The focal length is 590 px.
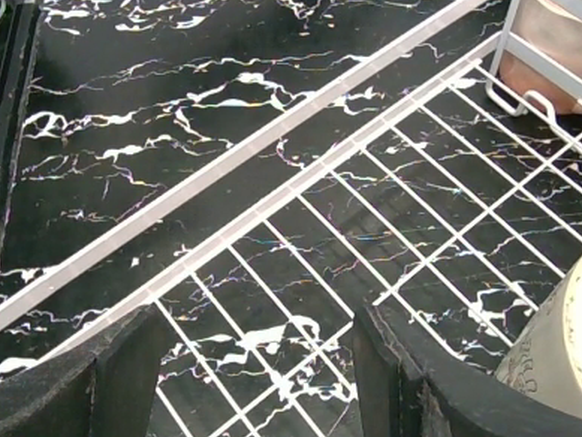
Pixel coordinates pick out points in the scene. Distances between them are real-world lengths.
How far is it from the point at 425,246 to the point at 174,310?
0.168 metres

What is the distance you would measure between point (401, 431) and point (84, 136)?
1.363 ft

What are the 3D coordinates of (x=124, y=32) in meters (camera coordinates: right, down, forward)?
(-0.144, -0.161, 0.517)

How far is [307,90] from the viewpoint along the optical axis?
1.524 ft

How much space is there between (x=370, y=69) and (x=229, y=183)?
0.140 m

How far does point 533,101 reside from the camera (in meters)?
0.416

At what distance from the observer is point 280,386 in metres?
0.343

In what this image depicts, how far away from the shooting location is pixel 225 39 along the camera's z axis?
50.2 cm

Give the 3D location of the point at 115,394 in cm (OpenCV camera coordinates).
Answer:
(-3.3, 3.3, 10.8)

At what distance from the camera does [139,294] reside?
32.4 cm

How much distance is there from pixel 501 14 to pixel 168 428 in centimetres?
41.2

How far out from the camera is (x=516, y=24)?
0.393m

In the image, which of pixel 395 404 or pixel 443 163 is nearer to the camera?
pixel 395 404

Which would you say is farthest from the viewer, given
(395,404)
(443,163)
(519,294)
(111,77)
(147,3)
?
(147,3)

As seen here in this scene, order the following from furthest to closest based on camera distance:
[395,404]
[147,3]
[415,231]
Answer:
[147,3]
[415,231]
[395,404]

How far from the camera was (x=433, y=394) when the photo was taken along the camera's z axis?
8.4 cm

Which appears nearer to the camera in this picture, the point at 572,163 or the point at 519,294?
the point at 519,294

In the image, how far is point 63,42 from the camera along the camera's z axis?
516 millimetres

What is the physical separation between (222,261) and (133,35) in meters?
0.240

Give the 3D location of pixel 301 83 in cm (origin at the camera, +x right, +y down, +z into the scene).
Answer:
(0.8, -10.6, 47.0)

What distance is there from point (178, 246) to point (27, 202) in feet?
0.406

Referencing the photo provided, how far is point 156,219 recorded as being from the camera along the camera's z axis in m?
0.294

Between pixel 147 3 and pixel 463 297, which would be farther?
pixel 147 3
